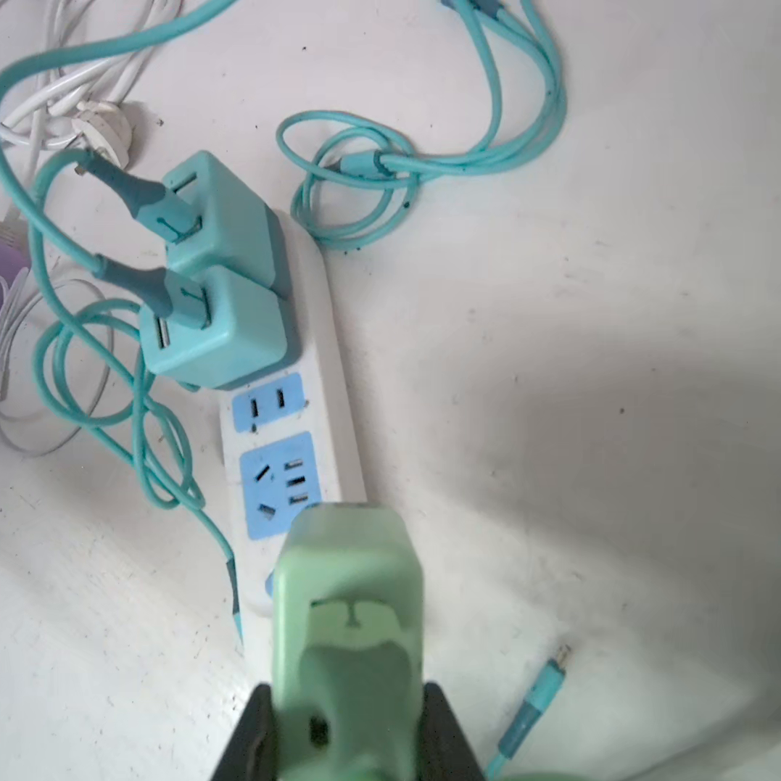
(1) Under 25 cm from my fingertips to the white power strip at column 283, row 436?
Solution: Yes
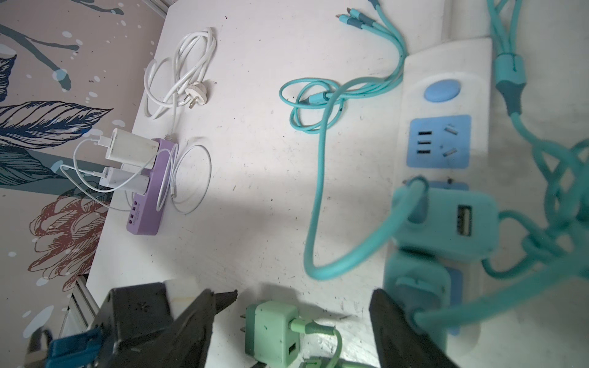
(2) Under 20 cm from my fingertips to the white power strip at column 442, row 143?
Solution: Yes
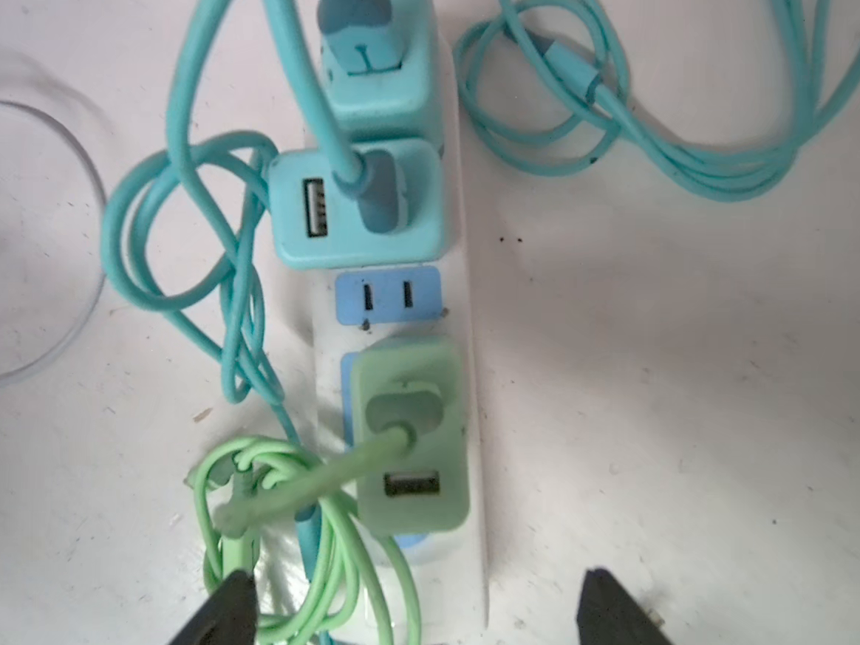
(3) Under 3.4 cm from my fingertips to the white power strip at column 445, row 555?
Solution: No
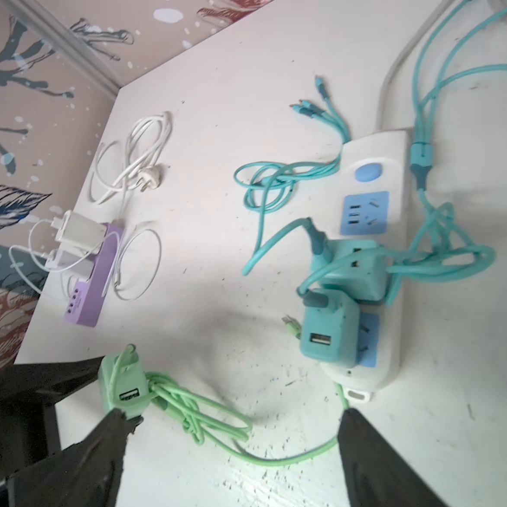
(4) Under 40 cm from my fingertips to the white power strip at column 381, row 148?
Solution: Yes
